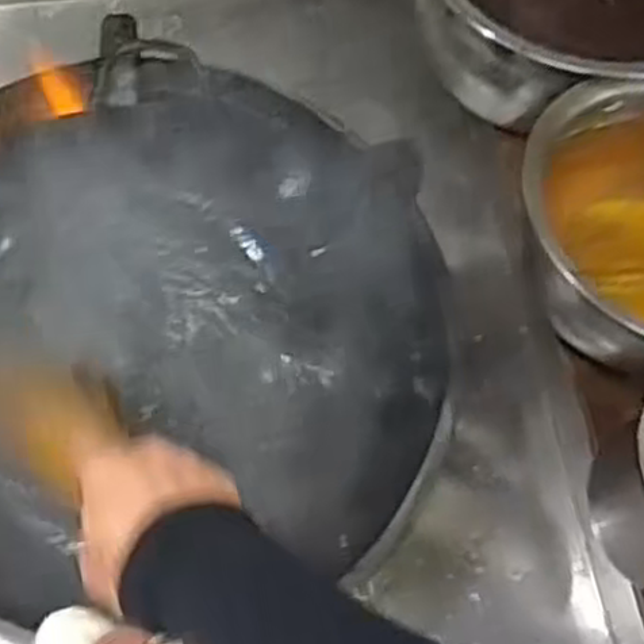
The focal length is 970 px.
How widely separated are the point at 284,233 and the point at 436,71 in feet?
0.97

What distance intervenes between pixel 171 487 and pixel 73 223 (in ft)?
1.15

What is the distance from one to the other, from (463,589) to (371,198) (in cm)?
33.4

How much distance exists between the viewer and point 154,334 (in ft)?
2.63

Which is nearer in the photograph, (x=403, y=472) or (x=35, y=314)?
(x=403, y=472)

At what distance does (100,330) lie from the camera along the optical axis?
2.606 ft

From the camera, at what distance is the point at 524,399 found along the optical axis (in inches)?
35.03

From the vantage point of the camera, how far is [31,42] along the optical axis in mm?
1038

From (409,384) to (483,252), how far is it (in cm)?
33.9

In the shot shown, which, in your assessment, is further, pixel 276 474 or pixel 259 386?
pixel 259 386

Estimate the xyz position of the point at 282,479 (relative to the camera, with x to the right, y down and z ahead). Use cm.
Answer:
(-2.9, 11.6, 70.8)

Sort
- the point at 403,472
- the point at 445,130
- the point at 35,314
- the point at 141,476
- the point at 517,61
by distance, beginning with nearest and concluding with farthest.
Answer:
1. the point at 141,476
2. the point at 403,472
3. the point at 35,314
4. the point at 517,61
5. the point at 445,130

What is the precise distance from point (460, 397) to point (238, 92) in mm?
327

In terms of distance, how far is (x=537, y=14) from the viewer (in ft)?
3.47

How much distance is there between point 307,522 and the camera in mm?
669

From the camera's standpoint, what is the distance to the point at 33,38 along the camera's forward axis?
103.9 cm

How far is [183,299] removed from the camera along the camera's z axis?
806 mm

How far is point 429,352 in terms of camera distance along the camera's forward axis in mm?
732

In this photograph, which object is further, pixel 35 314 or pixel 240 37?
pixel 240 37

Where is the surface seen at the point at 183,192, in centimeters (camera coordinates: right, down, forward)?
(-11.3, -10.5, 79.4)

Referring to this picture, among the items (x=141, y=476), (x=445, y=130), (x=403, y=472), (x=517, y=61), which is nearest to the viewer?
(x=141, y=476)

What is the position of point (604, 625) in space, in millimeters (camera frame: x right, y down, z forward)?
(233, 252, 814)

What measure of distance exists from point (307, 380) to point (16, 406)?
0.23 m
